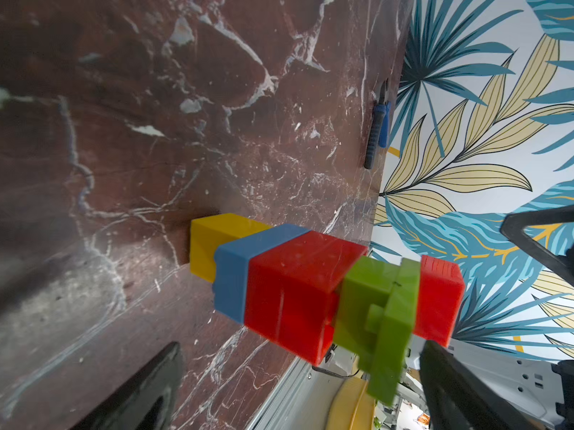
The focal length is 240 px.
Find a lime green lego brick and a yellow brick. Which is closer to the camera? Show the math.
Lime green lego brick: pixel (399, 318), depth ≈ 8.0 cm
Yellow brick: pixel (214, 230), depth ≈ 13.7 cm
Comparison: 8.0 < 13.7
Closer: lime green lego brick
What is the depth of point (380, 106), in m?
0.449
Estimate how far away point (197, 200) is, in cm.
15.1
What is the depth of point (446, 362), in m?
0.080
